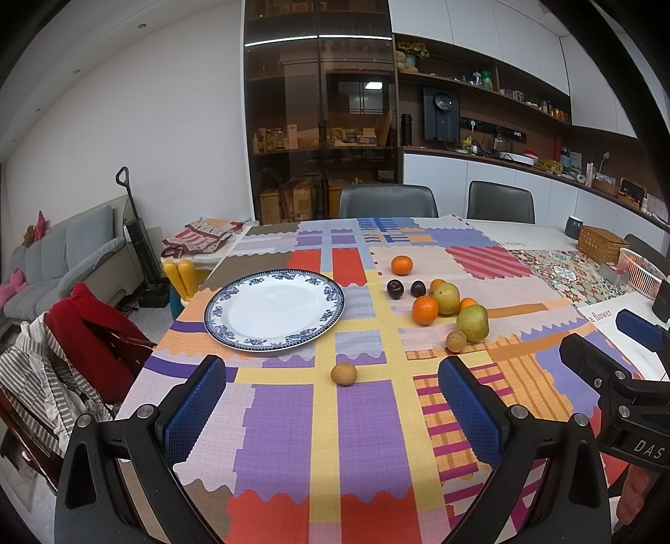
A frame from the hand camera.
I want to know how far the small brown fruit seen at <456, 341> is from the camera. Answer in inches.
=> 11.2in
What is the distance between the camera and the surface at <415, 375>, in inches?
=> 10.6in
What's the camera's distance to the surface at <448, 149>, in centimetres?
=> 147.7cm
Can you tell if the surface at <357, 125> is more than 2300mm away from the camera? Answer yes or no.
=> No
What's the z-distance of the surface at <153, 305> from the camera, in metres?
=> 1.680m
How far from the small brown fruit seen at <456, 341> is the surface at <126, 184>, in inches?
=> 81.0in
